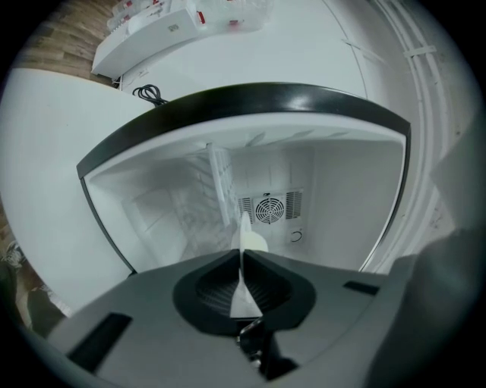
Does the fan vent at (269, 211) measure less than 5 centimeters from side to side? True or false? False.
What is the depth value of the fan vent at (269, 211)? 30.5 centimeters.
